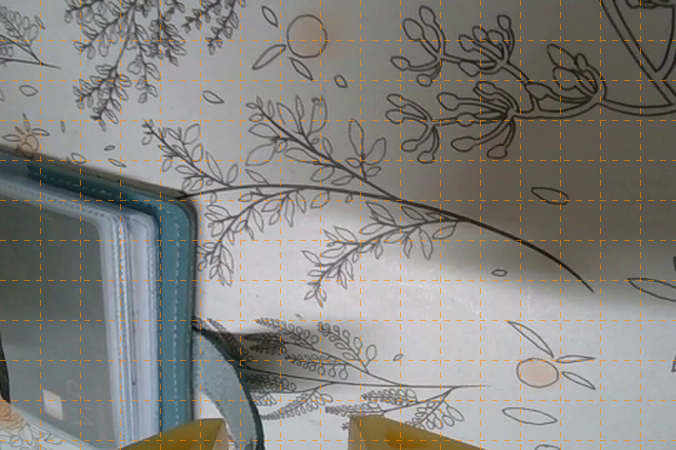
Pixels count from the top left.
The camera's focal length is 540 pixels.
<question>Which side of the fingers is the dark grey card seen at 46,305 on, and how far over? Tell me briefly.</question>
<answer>About 2.9 inches left.</answer>
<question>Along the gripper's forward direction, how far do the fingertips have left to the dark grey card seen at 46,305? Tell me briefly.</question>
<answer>The dark grey card seen at 46,305: 2.9 inches.</answer>
